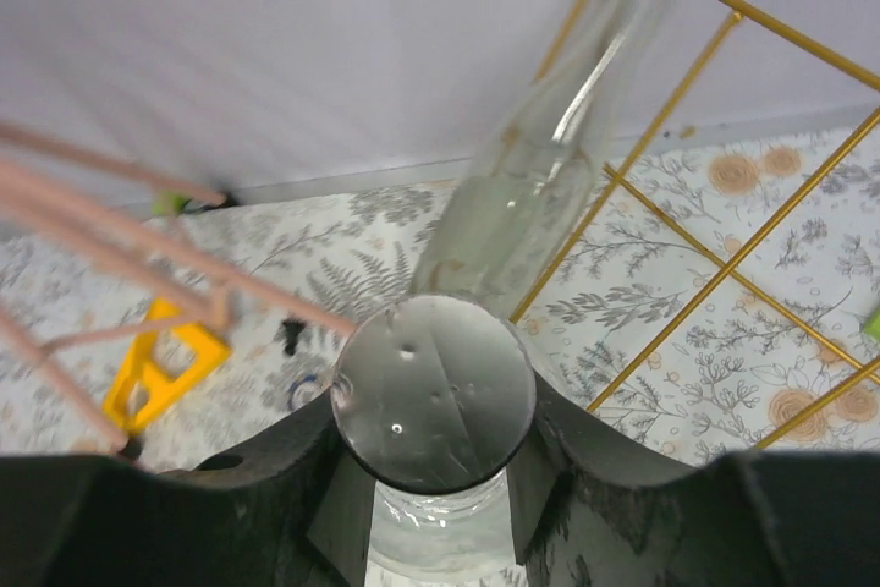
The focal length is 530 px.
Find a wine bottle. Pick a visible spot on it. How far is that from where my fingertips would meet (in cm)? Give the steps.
Where the fingertips would meet: pixel (440, 364), depth ≈ 14.9 cm
Wine bottle: pixel (520, 197), depth ≈ 33.6 cm
Forward = object depth − fingertip depth = 33.6 − 14.9 = 18.7 cm
Right of the fingertips ≈ 4.9 cm
Down from the fingertips ≈ -8.3 cm
Distance = √(forward² + right² + down²) = √(18.7² + 4.9² + (-8.3)²) = 21.0 cm
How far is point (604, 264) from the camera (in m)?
0.45
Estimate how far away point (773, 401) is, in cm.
39.5
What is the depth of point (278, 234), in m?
0.52
